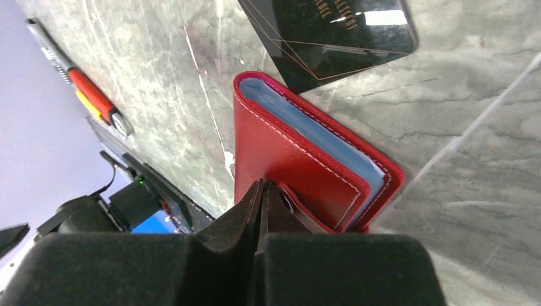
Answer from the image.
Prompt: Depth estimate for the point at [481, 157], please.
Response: Roughly 7.8 cm.

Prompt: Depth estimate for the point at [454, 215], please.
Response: Roughly 9.5 cm.

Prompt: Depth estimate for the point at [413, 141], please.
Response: Roughly 9.0 cm.

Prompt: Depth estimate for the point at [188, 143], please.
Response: Roughly 24.4 cm.

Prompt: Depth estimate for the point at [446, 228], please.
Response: Roughly 10.1 cm.

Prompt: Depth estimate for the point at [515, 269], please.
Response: Roughly 9.1 cm.

